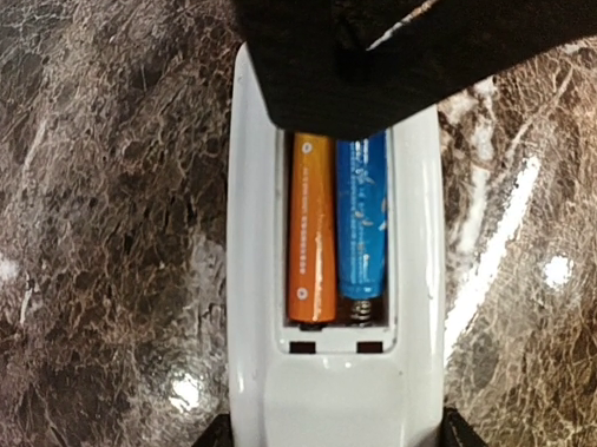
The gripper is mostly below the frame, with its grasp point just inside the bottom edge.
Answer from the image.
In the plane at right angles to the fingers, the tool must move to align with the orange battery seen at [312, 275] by one centimetre to the left and four centimetres up.
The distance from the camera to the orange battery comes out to eight centimetres.
